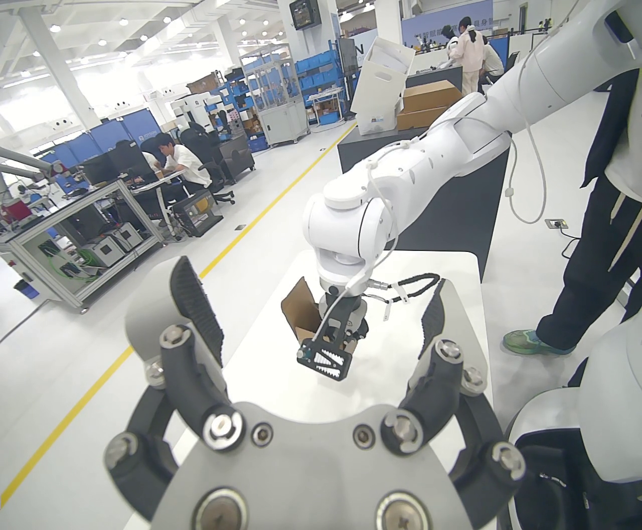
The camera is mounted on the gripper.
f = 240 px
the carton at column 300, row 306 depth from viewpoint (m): 0.44
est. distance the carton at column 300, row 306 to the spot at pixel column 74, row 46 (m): 9.05
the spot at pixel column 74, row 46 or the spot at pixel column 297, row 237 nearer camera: spot at pixel column 297, row 237
